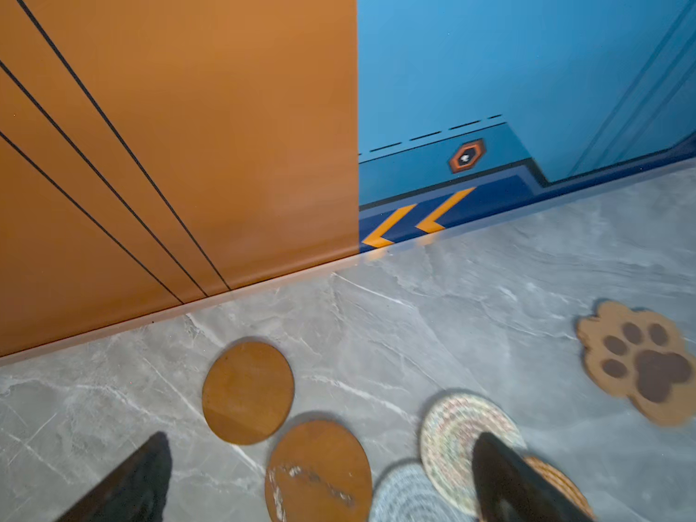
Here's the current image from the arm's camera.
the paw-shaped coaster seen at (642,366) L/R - right
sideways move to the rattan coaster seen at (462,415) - right: 15.2 centimeters
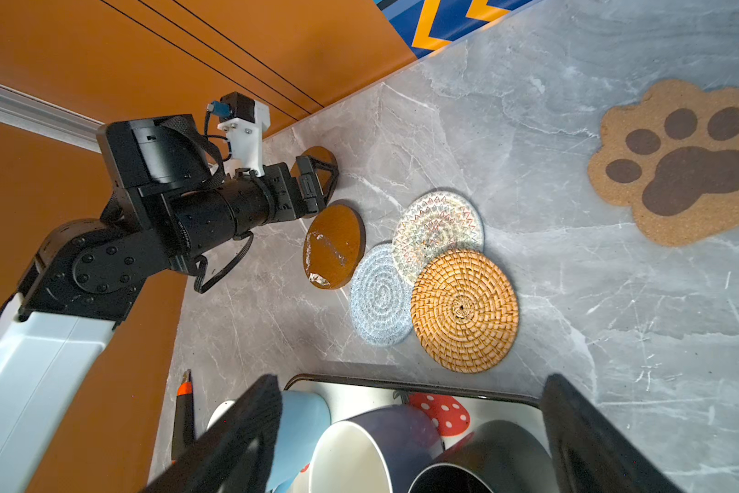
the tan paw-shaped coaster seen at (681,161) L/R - right
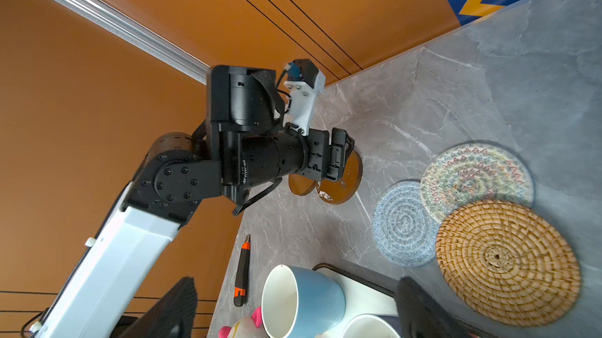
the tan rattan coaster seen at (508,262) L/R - right
